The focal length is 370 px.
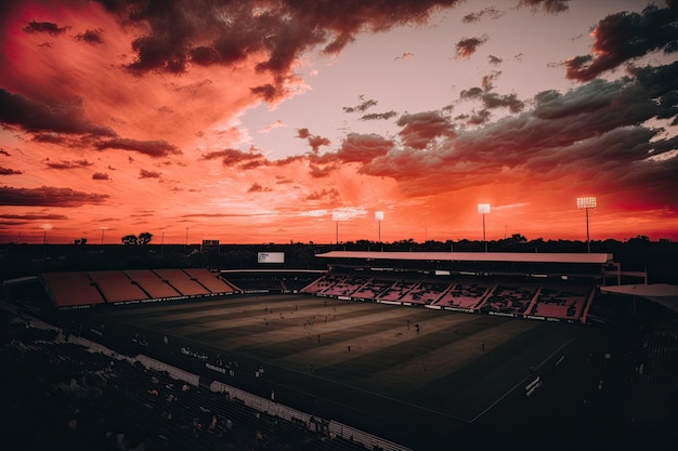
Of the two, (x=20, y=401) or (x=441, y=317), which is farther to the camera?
(x=441, y=317)

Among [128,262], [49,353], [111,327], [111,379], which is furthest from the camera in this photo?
[128,262]

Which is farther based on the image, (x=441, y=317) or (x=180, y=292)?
(x=180, y=292)

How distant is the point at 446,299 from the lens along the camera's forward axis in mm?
59938

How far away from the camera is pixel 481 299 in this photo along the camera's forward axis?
188ft

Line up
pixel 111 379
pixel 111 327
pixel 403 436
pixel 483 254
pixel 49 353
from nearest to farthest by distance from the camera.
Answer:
1. pixel 403 436
2. pixel 111 379
3. pixel 49 353
4. pixel 111 327
5. pixel 483 254

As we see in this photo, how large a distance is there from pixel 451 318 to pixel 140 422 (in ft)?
133

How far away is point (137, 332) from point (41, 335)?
8559mm

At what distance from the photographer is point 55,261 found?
239 feet

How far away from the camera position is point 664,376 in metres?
24.3

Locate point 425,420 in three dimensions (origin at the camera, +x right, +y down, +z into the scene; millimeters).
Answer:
(4621, 10462, 19781)

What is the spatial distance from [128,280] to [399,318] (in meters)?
52.0

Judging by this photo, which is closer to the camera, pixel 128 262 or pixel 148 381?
pixel 148 381

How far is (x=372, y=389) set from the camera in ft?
79.3

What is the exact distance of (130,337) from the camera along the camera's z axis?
1515 inches

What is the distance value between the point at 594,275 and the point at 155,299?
70.4 meters

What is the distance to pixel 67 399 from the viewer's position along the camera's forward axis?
18.7 m

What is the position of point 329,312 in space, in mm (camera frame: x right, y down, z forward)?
(-1392, 13104, 55750)

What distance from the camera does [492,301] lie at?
55.9 metres

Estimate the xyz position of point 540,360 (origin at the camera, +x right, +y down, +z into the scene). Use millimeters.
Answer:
(16636, 11150, 30359)

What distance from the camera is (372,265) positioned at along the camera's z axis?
261 ft

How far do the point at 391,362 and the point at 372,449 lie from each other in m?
13.7

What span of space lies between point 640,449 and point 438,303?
42.6 metres
